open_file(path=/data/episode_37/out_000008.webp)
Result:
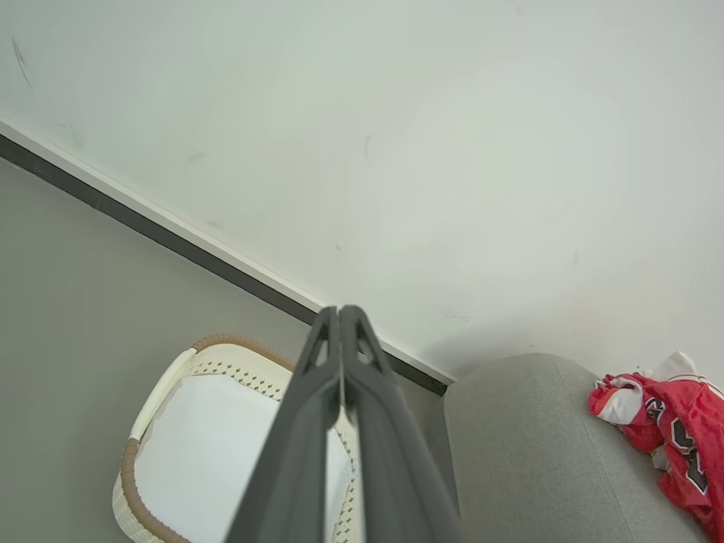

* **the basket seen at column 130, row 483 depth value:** 29.1 centimeters
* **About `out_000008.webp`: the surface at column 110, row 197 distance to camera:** 60.4 centimeters
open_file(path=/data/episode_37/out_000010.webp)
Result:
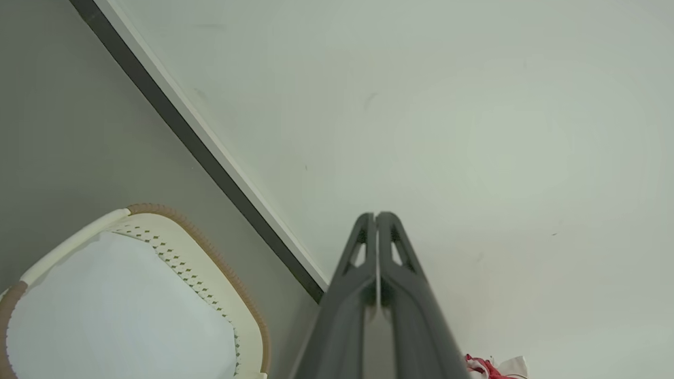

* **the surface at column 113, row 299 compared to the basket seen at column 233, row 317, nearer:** the surface at column 113, row 299
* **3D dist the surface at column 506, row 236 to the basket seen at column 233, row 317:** 53.8 centimeters
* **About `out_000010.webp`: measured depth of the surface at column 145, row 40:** 58.1 centimeters
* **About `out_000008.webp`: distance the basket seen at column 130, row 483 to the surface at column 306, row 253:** 45.6 centimeters
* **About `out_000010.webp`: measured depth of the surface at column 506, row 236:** 66.2 centimeters
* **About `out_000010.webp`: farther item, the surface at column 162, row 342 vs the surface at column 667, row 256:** the surface at column 667, row 256
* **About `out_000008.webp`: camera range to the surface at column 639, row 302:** 74.6 centimeters
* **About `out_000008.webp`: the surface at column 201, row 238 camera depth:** 64.9 centimeters
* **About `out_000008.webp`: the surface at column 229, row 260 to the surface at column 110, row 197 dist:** 22.6 centimeters
